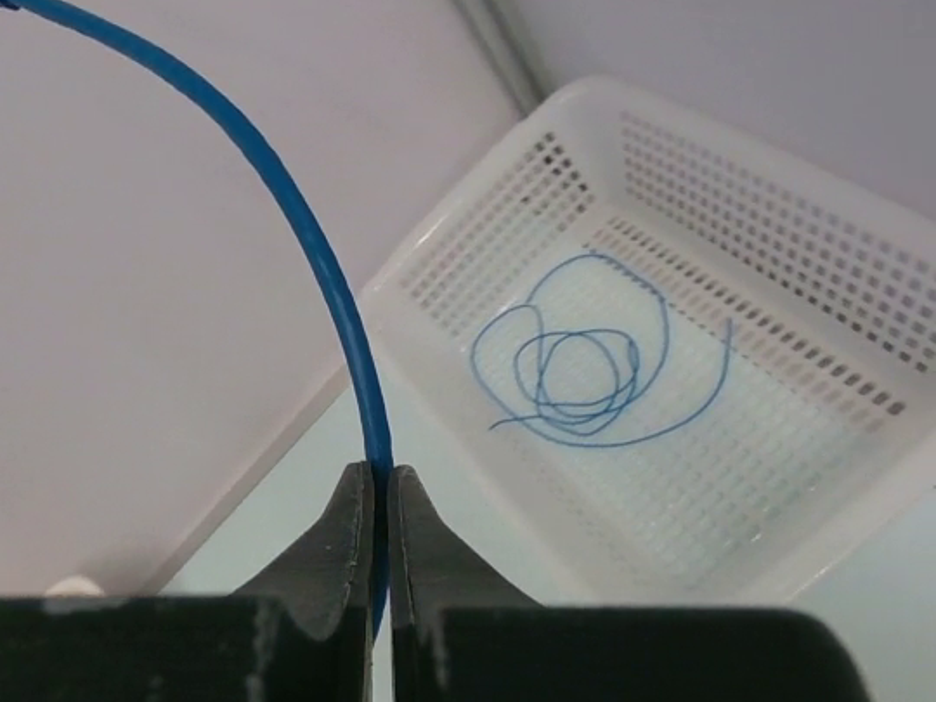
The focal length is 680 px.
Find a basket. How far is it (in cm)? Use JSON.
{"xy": [791, 279], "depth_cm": 43.5}
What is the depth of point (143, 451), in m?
0.614
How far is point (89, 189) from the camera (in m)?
0.454
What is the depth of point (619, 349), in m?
0.508
